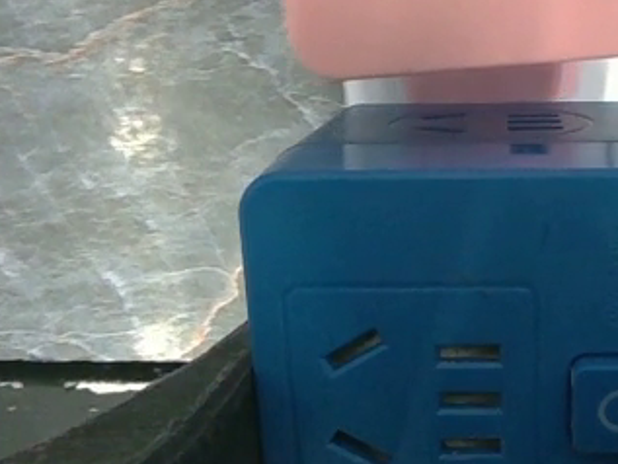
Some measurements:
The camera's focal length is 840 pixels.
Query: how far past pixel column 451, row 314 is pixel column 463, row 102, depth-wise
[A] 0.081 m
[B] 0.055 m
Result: B
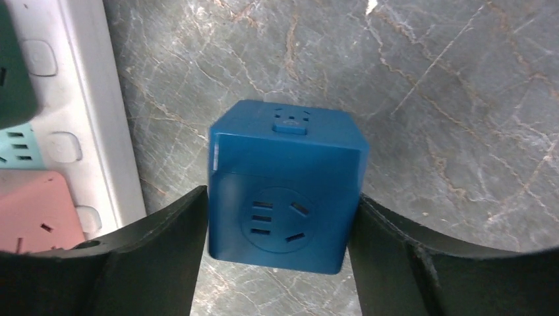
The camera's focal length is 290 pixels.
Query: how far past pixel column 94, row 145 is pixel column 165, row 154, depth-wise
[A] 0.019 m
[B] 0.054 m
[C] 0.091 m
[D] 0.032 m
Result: D
